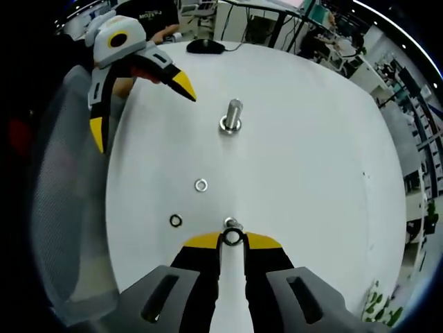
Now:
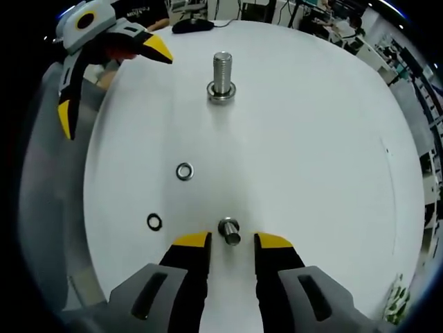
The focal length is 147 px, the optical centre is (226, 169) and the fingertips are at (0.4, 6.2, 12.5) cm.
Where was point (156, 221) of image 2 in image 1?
[177, 220]
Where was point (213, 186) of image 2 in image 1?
[221, 197]
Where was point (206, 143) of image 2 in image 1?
[217, 165]
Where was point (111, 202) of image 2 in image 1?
[135, 204]
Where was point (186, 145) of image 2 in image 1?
[201, 165]
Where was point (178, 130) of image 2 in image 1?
[195, 153]
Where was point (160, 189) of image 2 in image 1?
[181, 197]
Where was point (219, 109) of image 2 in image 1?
[227, 138]
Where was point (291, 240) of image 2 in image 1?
[280, 241]
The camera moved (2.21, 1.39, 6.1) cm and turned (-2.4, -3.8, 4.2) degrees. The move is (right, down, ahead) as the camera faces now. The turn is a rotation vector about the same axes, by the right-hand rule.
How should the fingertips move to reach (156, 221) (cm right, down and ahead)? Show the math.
Same point in image 1: (177, 220)
Lens distortion: too large to triangulate
Depth by eye ≈ 13.4 cm
Right of the camera ≈ -7.2 cm
Down from the camera ≈ 5.4 cm
From the fingertips = (right, down, depth) − fingertips = (-7.2, 5.4, 13.4) − (0.4, 6.2, 12.5) = (-7.6, -0.8, 0.9) cm
Between the fingers? no
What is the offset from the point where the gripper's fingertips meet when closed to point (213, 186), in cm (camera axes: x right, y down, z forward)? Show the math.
Same point in image 1: (221, 197)
Lens distortion: small
With the camera's turn undone = (221, 197) rotated by (2.4, 3.8, -4.2) degrees = (233, 191)
Disparity in x = 233 − 213 = 20 px
Pixels from centre = 233 − 226 = 7 px
Depth = (focal length × move right − pixels from centre × move ahead) / disparity = (147 × 2.21 − 7 × 6.1) / 20 = (324.87 − 42.7) / 20 = 282.17 / 20 = 14.1 cm
Right of the camera = (x − centre x) × depth / focal length = (213 − 226) × 14.1 / 147 = -1.2 cm
Down from the camera = (y − centre y) × depth / focal length = (186 − 169) × 14.1 / 147 = 1.6 cm
From the fingertips = (right, down, depth) − fingertips = (-1.2, 1.6, 14.1) − (0.4, 6.2, 12.5) = (-1.6, -4.6, 1.6) cm
Between the fingers? no
